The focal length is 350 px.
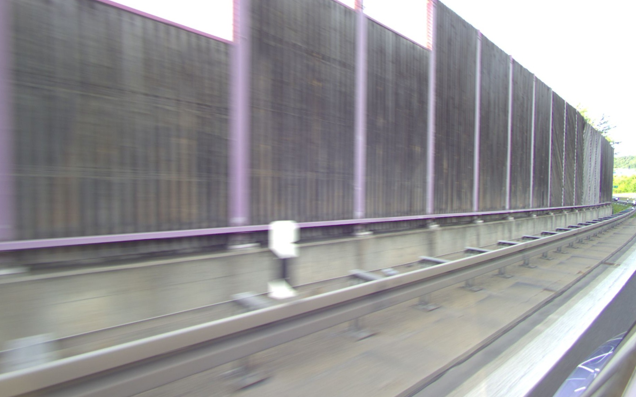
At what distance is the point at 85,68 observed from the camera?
2.80 meters

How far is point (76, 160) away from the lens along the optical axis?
2.79m

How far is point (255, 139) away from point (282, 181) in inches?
23.1

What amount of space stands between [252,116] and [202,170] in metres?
0.83

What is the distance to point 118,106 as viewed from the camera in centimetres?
295

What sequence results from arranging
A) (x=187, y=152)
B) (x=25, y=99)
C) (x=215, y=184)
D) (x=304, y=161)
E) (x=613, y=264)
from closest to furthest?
(x=25, y=99), (x=187, y=152), (x=215, y=184), (x=304, y=161), (x=613, y=264)

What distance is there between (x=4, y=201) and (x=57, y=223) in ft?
1.18

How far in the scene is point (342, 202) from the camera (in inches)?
190

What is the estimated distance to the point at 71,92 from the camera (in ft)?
8.92

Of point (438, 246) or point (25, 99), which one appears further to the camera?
point (438, 246)

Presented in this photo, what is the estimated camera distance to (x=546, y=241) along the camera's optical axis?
6573 millimetres

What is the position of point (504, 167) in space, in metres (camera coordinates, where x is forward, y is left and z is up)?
(8.84, -4.73, 0.76)

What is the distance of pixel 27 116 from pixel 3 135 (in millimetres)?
202

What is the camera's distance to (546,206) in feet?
37.6

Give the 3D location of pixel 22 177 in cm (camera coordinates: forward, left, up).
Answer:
(259, 225, 15)

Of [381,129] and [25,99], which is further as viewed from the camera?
[381,129]

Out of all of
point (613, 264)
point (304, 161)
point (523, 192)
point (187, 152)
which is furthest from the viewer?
point (523, 192)

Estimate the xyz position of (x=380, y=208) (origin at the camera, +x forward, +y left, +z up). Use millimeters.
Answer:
(5444, -971, -146)

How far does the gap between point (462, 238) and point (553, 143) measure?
7587mm

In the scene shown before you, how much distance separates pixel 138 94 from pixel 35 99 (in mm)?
730

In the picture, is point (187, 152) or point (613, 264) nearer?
point (187, 152)

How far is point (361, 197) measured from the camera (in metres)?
5.16

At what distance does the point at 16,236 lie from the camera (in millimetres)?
2545
